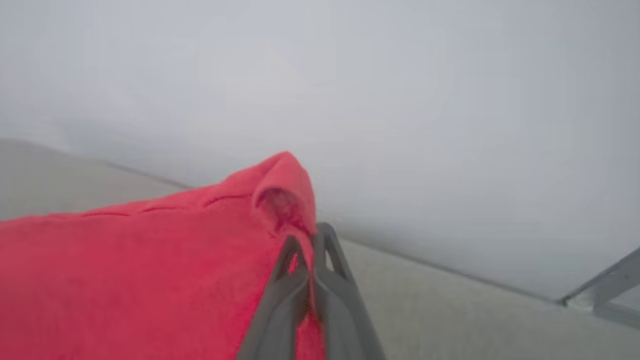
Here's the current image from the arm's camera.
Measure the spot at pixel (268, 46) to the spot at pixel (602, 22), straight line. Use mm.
287 mm

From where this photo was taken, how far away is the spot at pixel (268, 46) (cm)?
31.9 cm

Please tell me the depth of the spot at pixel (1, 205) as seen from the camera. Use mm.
335 mm

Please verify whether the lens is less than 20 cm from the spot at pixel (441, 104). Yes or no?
no

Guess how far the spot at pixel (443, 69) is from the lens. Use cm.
28.8 cm

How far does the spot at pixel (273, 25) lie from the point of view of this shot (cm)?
29.9 cm

